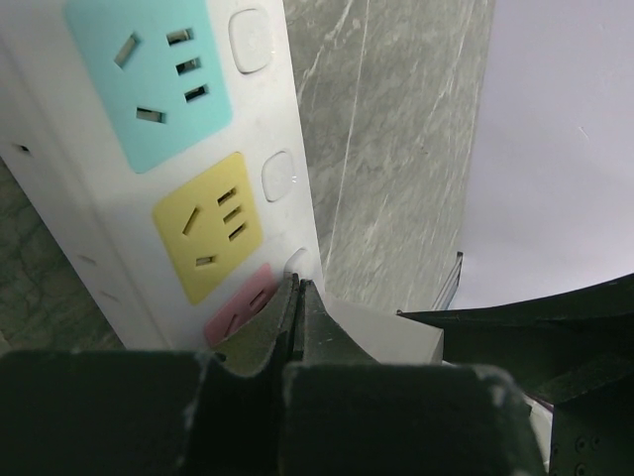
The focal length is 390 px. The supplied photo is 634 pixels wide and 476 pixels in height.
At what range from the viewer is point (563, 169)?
0.557m

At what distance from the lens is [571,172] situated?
553 millimetres

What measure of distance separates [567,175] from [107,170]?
634 millimetres

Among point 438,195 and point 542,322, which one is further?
point 438,195

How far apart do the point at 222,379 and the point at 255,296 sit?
0.308 feet

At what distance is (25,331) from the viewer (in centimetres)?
10.1

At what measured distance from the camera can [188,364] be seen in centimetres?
3.4

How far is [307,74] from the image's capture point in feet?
0.598

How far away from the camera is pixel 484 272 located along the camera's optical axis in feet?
2.336

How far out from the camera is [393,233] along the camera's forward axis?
13.57 inches

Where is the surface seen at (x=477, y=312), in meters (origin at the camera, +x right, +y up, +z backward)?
(0.064, -0.029, -0.153)

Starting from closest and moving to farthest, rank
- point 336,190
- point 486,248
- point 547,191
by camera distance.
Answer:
1. point 336,190
2. point 547,191
3. point 486,248

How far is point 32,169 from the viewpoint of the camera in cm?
8.1

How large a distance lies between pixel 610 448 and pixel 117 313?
0.545 feet

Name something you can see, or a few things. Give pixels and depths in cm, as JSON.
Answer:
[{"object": "strip", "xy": [149, 208], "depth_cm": 9.0}, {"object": "pink socket", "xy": [239, 302], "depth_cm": 12.7}, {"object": "charger", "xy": [386, 336], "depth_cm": 16.7}]

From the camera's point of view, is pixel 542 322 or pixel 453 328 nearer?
pixel 542 322

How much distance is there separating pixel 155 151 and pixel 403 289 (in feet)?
1.196

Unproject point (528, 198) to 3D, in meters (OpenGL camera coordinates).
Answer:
(0.333, 0.065, -0.603)
